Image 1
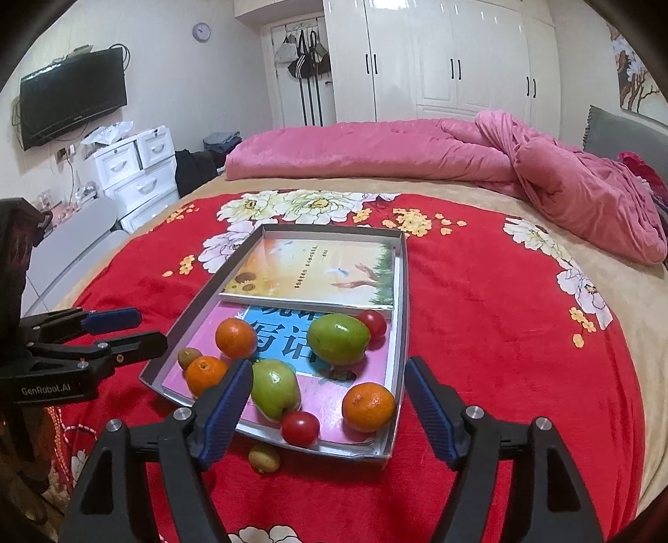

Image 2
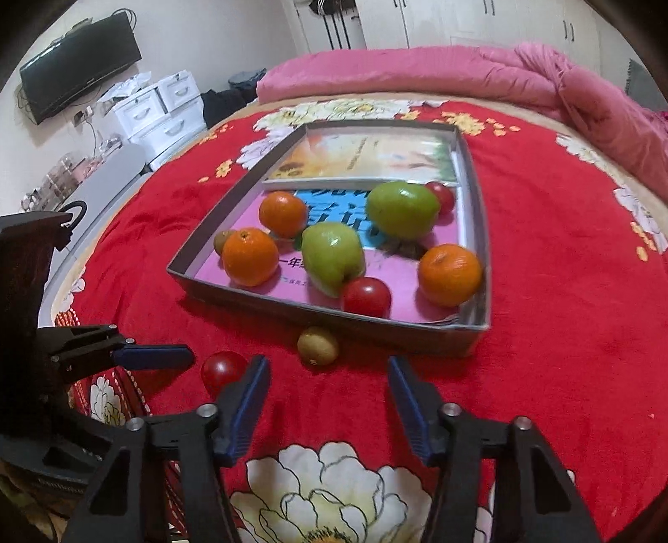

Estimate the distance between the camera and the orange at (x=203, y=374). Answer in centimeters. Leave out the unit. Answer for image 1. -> 17.4
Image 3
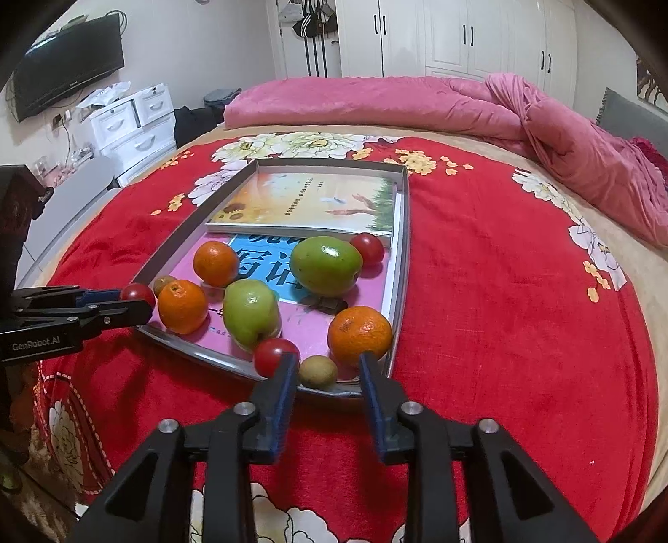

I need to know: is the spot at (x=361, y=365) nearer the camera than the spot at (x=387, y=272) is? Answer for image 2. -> yep
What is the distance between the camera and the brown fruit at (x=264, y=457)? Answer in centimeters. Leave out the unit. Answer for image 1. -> 14.3
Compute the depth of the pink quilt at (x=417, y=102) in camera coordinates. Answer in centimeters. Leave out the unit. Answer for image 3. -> 55.5
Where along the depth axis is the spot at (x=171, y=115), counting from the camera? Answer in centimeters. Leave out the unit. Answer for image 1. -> 150.3
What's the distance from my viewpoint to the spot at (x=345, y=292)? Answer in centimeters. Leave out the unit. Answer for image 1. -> 28.5
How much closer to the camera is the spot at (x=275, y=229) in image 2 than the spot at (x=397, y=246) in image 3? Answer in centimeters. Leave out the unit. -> 3.4
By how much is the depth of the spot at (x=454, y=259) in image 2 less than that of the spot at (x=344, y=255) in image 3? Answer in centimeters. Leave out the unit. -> 4.7
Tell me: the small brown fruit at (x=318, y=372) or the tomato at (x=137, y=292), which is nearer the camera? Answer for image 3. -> small brown fruit
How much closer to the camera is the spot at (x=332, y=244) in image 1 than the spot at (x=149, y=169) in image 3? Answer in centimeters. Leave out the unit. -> 16.5
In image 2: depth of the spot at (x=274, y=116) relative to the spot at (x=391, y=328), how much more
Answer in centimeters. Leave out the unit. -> 34.0
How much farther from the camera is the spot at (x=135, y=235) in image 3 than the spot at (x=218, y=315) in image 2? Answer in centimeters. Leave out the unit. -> 11.1
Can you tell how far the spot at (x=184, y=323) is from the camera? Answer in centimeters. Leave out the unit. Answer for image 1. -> 24.4
